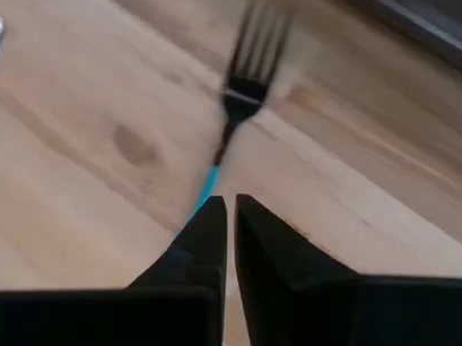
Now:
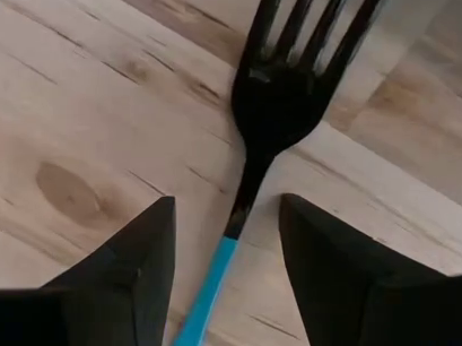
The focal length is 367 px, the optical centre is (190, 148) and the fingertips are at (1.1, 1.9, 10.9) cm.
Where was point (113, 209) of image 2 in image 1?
[154, 155]
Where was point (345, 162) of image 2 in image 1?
[277, 129]
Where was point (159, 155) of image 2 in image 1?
[183, 123]
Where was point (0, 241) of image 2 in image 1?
[82, 176]
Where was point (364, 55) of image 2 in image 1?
[281, 75]
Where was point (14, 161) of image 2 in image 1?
[101, 123]
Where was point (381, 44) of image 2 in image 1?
[290, 69]
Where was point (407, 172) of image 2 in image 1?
[309, 137]
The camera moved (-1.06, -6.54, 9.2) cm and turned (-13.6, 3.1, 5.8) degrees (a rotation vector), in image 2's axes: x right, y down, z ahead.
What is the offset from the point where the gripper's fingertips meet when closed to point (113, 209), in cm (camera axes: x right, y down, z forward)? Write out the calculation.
Match in image 1: (154, 155)
Lens distortion: small
Without the rotation = (154, 155) rotated by (13.6, -3.1, -5.8) degrees = (129, 71)
Shift in y = 71 - 209 = -138 px
Pixels from centre = 71 - 148 = -77 px
Depth = (focal length * move down - pixels from centre * move ahead) / shift = (367 * (-6.54) - (-77) * 9.2) / (-138) = (-2400.18 - (-708.4)) / (-138) = -1691.78 / (-138) = 12.3 cm
Right of the camera = (x - centre x) * depth / focal length = (113 - 190) * 12.3 / 367 = -2.6 cm
Down from the camera = (y - centre y) * depth / focal length = (209 - 148) * 12.3 / 367 = 2.0 cm
Offset = (right, down, depth) - fingertips = (-2.6, 2.0, 12.3) - (1.1, 1.9, 10.9) = (-3.7, 0.1, 1.4) cm
If I closed now, would that point be between the fingertips? maybe
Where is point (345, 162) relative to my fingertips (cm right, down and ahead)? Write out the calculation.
Match in image 1: (277, 129)
Lens distortion: small
Without the rotation = (277, 129) rotated by (13.6, -3.1, -5.8) degrees = (253, 32)
Shift in y = 32 - 162 = -130 px
Pixels from centre = 32 - 148 = -116 px
Depth = (focal length * move down - pixels from centre * move ahead) / shift = (367 * (-6.54) - (-116) * 9.2) / (-130) = (-2400.18 - (-1067.2)) / (-130) = -1332.98 / (-130) = 10.3 cm
Right of the camera = (x - centre x) * depth / focal length = (345 - 190) * 10.3 / 367 = 4.4 cm
Down from the camera = (y - centre y) * depth / focal length = (162 - 148) * 10.3 / 367 = 0.4 cm
Offset = (right, down, depth) - fingertips = (4.4, 0.4, 10.3) - (1.1, 1.9, 10.9) = (3.3, -1.5, -0.6) cm
If I closed now, would that point be between the fingertips? maybe
